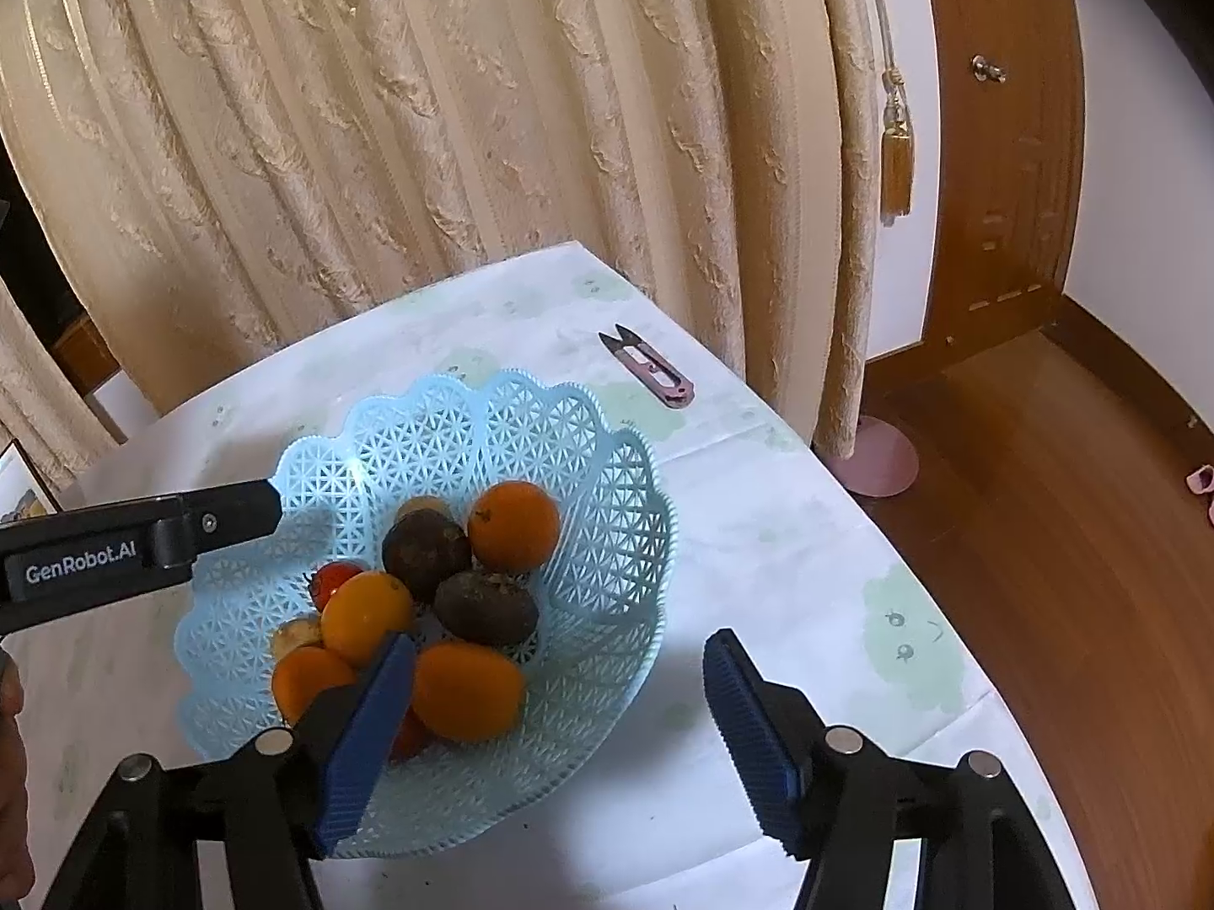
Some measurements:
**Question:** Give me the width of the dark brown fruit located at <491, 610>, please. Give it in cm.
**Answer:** Around 2.6 centimetres

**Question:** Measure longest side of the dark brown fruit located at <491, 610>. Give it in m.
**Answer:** Around 0.039 metres

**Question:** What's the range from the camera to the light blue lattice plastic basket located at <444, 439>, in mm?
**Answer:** Around 259 millimetres

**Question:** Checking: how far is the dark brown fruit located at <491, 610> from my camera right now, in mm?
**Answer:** Around 183 millimetres

